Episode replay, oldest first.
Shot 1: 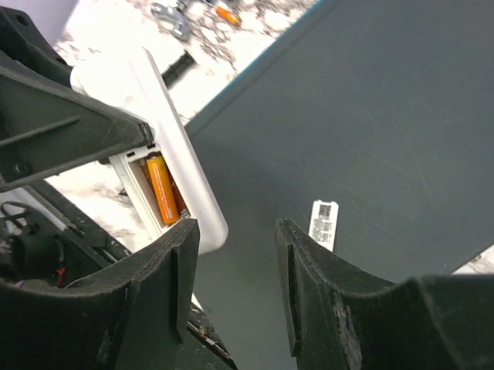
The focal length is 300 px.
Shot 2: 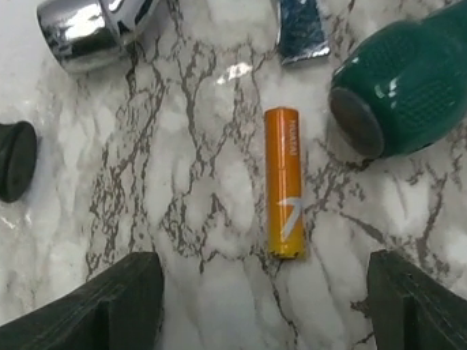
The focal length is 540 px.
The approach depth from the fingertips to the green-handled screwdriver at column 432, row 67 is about 1.2 in.
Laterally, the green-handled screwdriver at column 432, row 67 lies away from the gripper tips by 1.7 in right.
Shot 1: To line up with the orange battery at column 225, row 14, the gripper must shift left.
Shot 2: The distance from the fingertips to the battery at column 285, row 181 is 0.9 in.
